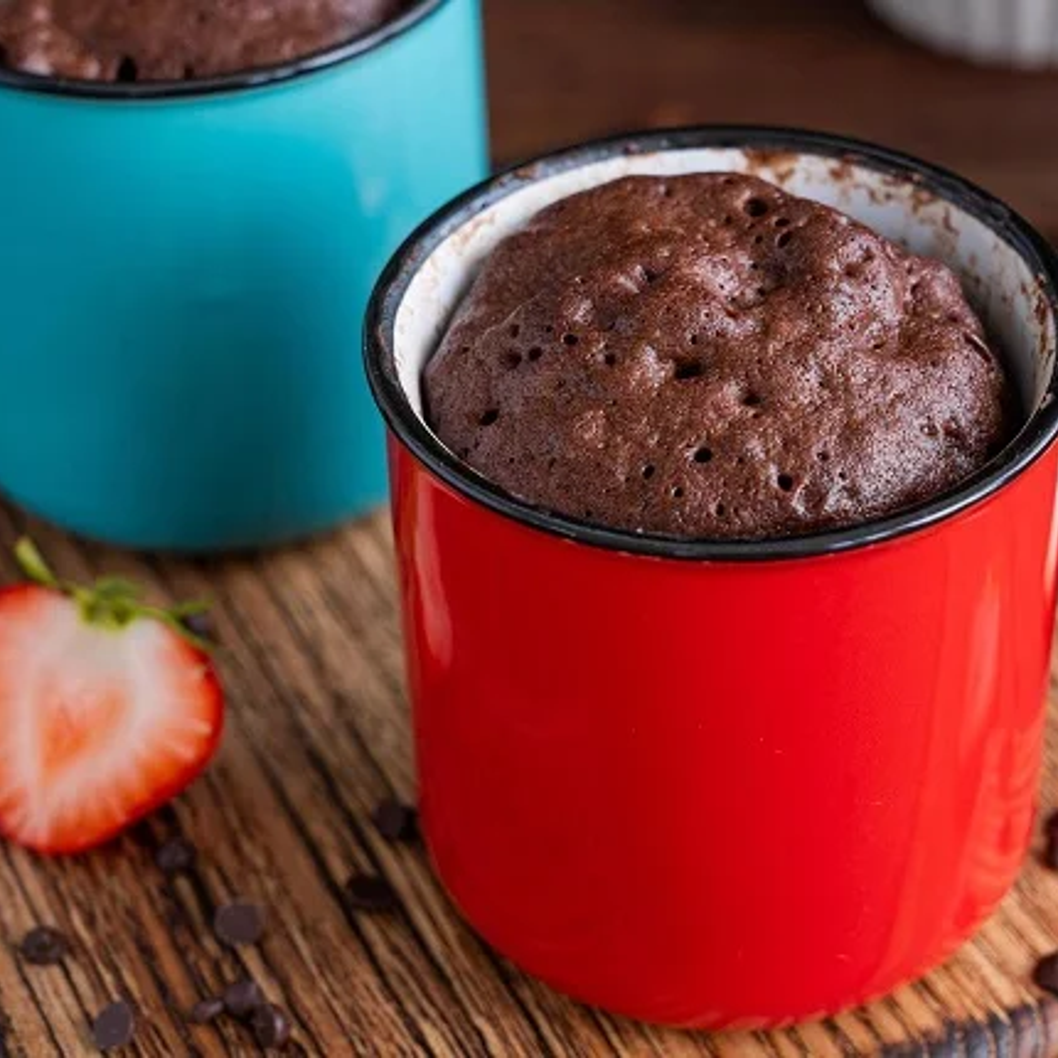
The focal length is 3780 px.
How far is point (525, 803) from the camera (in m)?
0.436
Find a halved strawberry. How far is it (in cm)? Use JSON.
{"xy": [79, 707], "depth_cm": 47.8}
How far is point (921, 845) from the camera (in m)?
0.439
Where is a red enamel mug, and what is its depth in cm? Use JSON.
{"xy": [729, 668], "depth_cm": 41.4}
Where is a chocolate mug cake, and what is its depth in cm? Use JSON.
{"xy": [714, 365], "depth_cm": 42.6}
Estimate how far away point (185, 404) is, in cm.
51.0
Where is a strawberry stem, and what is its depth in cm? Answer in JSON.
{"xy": [111, 599], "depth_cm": 48.3}
